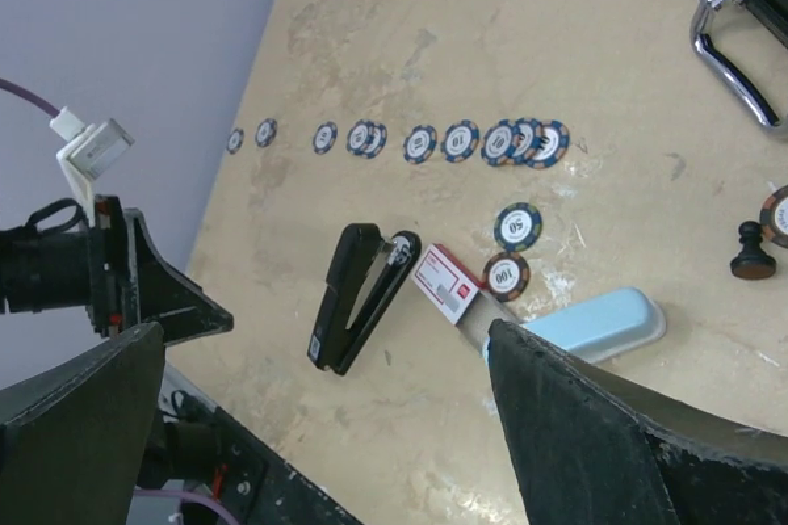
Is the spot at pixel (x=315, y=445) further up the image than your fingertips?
No.

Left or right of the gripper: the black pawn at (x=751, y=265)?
For the black pawn at (x=751, y=265), it's right.

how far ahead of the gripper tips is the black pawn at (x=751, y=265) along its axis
Around 0.130 meters forward.

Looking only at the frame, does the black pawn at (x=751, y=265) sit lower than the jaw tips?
No.

